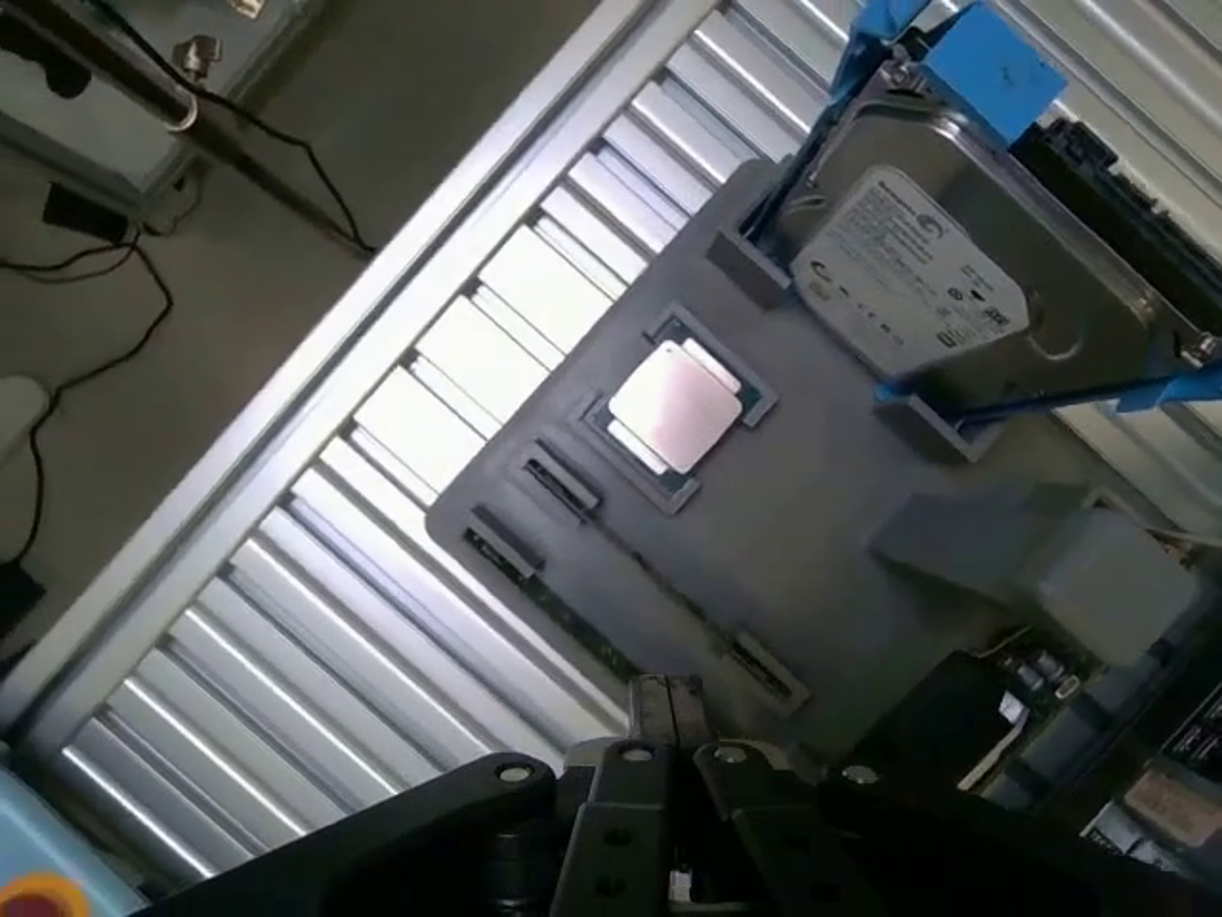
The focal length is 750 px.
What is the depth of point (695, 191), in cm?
31.5
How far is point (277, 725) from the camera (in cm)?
32.2
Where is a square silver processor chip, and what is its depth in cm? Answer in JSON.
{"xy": [676, 405], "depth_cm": 29.4}
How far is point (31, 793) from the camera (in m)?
0.284
